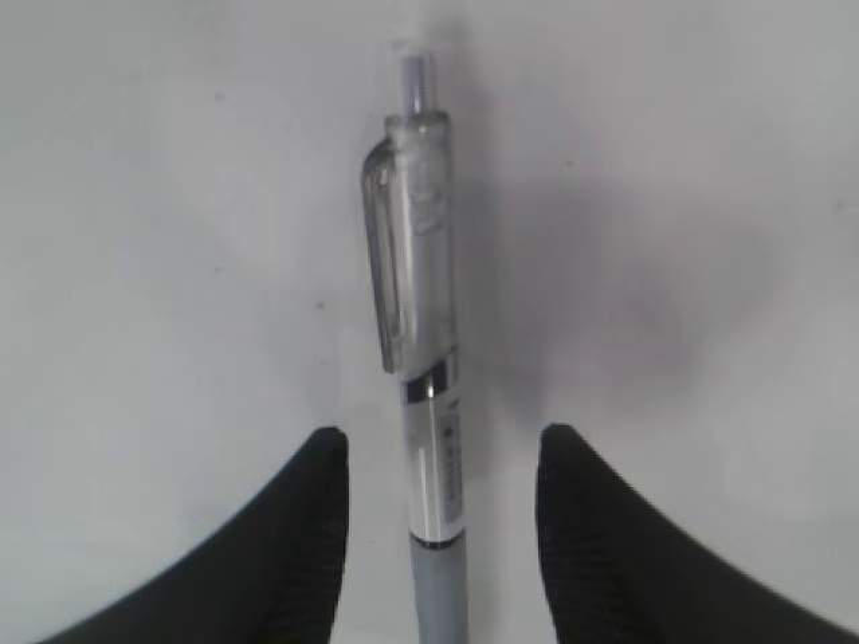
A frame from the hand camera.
Operator here: in the gripper camera, should I jog up or down to aim at the grey pen at (407,168)? Reply in plain English. It has to go up to point at the grey pen at (407,168).
Give me the range from the camera to the grey pen at (407,168). Reply in plain English. It's 11.3 cm away.
The grey pen at (407,168) sideways from the fingers: how far? Reply in plain English. Close to 0.6 cm left.
